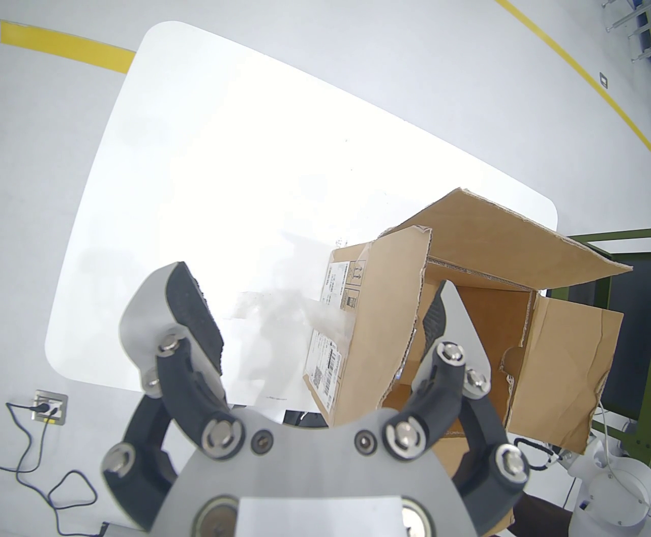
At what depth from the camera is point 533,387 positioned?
14.25 inches

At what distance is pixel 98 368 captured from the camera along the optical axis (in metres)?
0.346

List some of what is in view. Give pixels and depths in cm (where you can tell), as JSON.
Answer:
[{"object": "socket", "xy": [54, 410]}, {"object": "box", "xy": [376, 316], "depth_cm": 22.7}]

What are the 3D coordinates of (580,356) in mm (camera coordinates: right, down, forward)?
(408, 132, 344)

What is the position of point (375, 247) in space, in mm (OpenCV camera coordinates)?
(64, -27, 267)

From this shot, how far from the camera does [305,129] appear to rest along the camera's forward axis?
42.8 centimetres

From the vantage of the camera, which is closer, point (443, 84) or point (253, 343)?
point (253, 343)

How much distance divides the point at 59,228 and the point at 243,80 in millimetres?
891

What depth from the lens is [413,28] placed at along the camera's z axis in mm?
1214

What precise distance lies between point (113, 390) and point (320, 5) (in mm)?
1873

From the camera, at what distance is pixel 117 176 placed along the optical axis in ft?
1.143

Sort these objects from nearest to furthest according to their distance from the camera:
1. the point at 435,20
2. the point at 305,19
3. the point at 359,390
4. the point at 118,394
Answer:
the point at 359,390, the point at 118,394, the point at 305,19, the point at 435,20

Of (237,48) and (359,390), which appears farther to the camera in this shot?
(237,48)

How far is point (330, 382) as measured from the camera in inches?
12.27

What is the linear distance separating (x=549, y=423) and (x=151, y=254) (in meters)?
0.676

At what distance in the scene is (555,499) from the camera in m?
1.568

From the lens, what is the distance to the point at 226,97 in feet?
1.278

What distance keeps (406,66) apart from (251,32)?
0.778 meters
